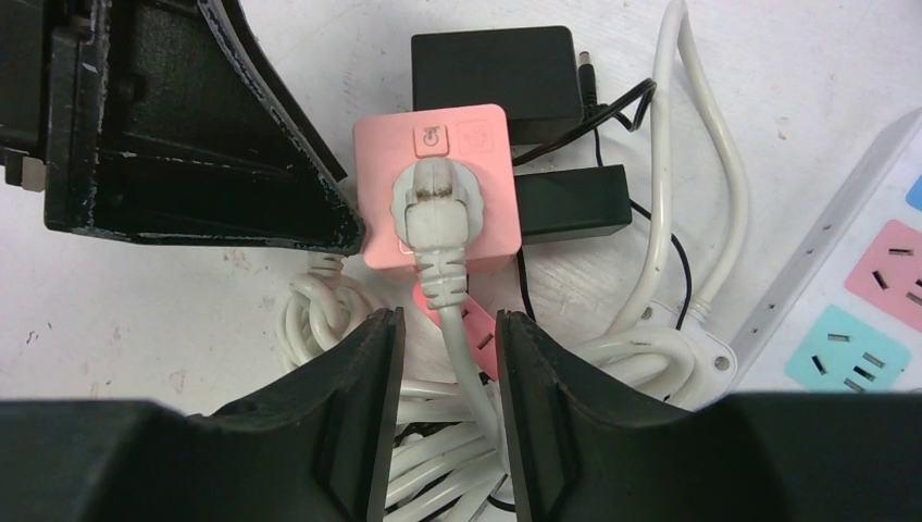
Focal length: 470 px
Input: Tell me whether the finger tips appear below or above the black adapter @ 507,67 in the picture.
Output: Below.
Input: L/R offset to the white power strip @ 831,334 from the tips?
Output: Right by 155 mm.
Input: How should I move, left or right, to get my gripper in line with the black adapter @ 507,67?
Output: Right.
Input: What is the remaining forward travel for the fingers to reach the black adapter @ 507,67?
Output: About 108 mm.
